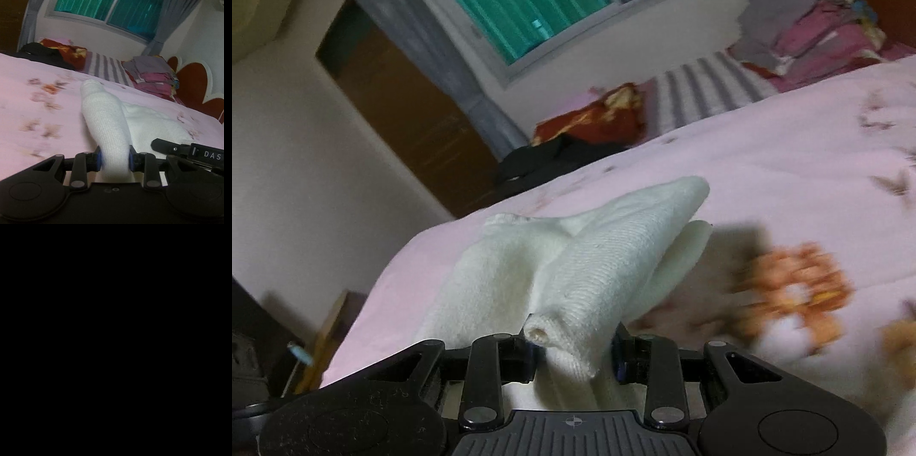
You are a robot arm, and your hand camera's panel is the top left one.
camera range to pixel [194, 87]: 127 cm
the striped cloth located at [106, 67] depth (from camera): 142 cm
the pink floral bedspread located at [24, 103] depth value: 28 cm
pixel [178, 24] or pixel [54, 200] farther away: Pixel [178, 24]
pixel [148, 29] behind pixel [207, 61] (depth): 44 cm
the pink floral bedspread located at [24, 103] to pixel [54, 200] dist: 31 cm
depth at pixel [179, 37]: 161 cm
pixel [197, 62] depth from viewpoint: 125 cm
